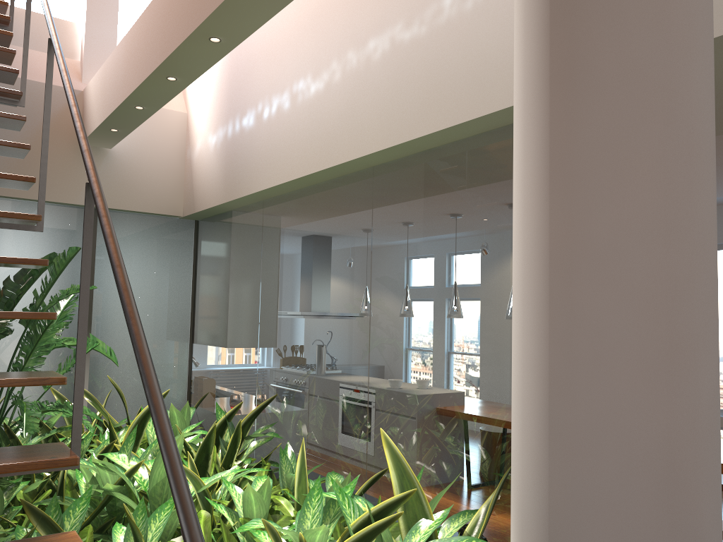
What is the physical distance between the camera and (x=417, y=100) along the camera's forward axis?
2593 millimetres

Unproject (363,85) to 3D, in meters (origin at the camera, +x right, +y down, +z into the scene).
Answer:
(0.01, -0.87, 2.93)

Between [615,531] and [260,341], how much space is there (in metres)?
3.22

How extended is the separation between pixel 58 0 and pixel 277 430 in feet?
15.0

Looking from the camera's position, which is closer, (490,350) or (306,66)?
(490,350)

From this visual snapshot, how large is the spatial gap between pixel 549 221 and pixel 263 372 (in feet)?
10.3

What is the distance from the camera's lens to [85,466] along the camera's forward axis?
2527 mm

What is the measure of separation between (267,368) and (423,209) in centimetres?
165

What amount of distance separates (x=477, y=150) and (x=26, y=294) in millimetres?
3358

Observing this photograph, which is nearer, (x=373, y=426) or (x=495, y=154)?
(x=495, y=154)

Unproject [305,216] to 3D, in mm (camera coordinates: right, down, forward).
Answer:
(-322, -314, 3595)

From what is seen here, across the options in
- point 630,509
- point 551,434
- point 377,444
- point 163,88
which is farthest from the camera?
point 163,88

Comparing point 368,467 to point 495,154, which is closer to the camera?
point 495,154

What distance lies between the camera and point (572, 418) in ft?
3.10

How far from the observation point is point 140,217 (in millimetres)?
4764

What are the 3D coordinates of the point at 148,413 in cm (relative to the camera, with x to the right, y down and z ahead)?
(-114, 77, 336)

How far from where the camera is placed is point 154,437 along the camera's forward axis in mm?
3538

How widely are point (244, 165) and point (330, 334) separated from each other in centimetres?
134

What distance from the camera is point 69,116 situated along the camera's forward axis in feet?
14.5

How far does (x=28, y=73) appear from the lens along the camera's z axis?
432 centimetres

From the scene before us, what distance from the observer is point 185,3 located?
2741 mm

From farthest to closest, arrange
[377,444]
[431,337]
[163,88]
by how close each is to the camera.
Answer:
1. [163,88]
2. [377,444]
3. [431,337]

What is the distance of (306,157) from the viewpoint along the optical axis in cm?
332
